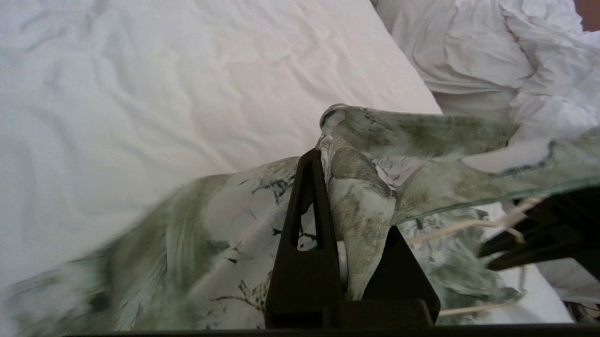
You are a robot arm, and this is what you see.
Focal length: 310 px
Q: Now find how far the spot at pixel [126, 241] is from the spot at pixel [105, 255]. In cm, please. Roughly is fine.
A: Close to 2 cm.
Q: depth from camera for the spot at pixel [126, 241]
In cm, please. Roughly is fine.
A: Approximately 28 cm.
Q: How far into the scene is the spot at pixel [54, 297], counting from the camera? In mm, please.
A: Depth: 243 mm.
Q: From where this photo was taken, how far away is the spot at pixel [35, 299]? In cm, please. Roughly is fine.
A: The depth is 24 cm.
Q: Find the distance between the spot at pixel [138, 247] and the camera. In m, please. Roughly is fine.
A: 0.27 m.
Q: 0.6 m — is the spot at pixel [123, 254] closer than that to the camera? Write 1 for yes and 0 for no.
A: 1
